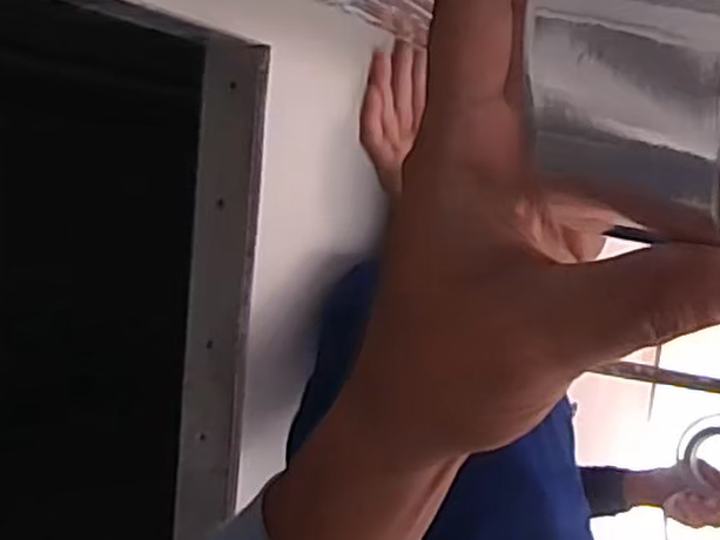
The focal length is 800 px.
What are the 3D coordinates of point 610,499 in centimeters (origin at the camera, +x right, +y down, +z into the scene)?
(36.7, 33.9, 114.7)

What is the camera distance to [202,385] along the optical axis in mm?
906

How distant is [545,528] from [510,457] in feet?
0.324

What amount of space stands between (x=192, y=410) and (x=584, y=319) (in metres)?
0.772

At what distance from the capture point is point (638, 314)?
183mm

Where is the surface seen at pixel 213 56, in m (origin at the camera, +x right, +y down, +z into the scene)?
(-0.149, -0.220, 0.859)

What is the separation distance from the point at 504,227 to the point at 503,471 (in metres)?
0.753

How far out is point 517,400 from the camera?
0.655 feet

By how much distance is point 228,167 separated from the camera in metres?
0.871

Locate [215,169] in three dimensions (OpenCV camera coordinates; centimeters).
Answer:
(-14.8, -10.5, 87.3)

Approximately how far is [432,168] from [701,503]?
1.023m

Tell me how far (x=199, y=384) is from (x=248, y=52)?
356 millimetres

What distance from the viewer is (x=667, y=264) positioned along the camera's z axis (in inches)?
7.08

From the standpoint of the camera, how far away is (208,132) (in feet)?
2.857

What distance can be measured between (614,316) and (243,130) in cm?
71.9

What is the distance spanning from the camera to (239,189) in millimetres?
880

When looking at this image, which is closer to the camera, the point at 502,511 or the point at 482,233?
the point at 482,233

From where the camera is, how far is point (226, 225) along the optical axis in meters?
0.884

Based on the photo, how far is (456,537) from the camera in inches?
36.32
